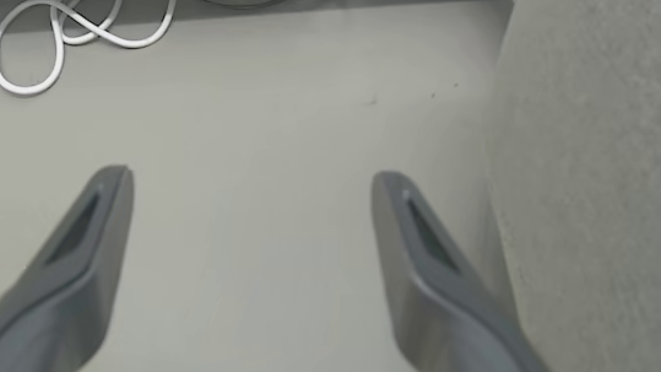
### Guess how far pixel (140, 140) is from the lens.
51.2 cm.

### Guess how far pixel (397, 90) is from the lens.
54.8 cm.

### Guess how far pixel (130, 328) is from the lens.
40.5 cm.

### Guess how far pixel (464, 350) is from the lens.
7.4 cm.

